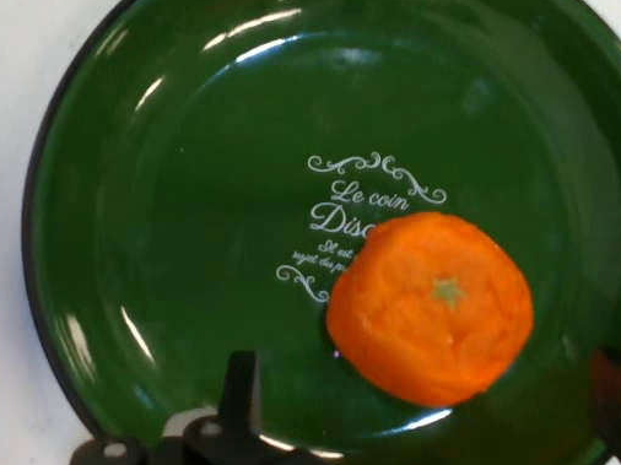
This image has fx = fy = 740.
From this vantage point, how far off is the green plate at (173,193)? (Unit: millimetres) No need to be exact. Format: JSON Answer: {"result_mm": 279}
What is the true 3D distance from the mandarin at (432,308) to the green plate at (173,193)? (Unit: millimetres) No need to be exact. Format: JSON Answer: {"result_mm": 109}
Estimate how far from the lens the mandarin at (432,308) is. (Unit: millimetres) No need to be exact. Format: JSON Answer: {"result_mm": 229}
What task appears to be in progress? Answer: The gripper appears to be either picking up an item or placing it down.
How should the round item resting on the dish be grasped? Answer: It should be gripped gently around its sides, as squeezing too firmly could damage it.
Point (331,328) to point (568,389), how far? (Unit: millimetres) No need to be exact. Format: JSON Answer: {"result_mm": 85}
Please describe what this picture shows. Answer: The picture shows an orange, mandarin-like fruit on a shiny green plate with a dark rim and white decorative lettering, with dark gripper parts visible at the lower edges.
